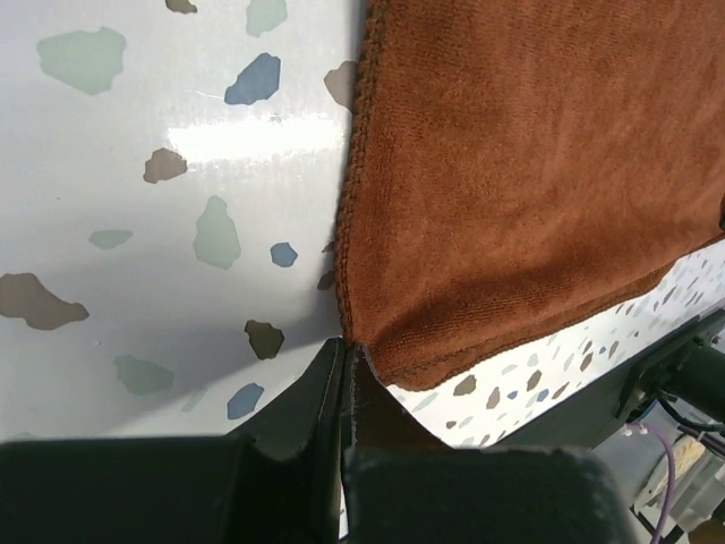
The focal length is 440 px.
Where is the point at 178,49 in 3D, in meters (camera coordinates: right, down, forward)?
(-0.041, -0.048, 0.093)

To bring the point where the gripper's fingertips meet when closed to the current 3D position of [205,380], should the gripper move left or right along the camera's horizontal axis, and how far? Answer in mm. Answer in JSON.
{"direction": "left", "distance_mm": 44}

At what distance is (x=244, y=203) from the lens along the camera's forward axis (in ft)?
0.388

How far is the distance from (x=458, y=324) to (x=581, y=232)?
92 mm

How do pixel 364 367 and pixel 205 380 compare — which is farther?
pixel 205 380

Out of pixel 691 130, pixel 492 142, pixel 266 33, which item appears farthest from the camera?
pixel 691 130

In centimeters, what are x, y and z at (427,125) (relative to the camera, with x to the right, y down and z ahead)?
(1.8, -4.7, 13.7)

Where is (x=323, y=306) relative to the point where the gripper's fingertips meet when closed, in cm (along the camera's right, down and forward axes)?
(-0.8, -1.4, 0.5)

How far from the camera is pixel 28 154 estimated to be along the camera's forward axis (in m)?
0.087

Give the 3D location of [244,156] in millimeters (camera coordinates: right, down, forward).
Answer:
(-32, -30, 112)

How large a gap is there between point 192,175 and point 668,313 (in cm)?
44.1

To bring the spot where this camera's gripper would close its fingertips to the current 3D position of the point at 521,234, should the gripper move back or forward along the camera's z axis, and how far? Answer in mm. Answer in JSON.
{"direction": "forward", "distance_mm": 44}

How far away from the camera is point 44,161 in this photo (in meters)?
0.089

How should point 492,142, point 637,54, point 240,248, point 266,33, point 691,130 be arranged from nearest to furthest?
point 266,33, point 240,248, point 492,142, point 637,54, point 691,130

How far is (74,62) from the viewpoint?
8.4 centimetres

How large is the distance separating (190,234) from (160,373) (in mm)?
45

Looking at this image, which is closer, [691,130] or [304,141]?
[304,141]

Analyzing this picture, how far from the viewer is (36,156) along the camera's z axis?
88 mm

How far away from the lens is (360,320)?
15.9 cm

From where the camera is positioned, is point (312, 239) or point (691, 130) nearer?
point (312, 239)

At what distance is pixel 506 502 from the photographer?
0.031 metres

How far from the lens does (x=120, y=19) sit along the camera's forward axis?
85 mm

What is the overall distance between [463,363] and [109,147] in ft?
0.555

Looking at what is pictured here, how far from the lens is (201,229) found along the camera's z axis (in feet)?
0.377

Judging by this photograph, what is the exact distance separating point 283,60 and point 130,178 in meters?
0.045

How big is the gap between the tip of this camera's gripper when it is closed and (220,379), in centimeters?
4.2
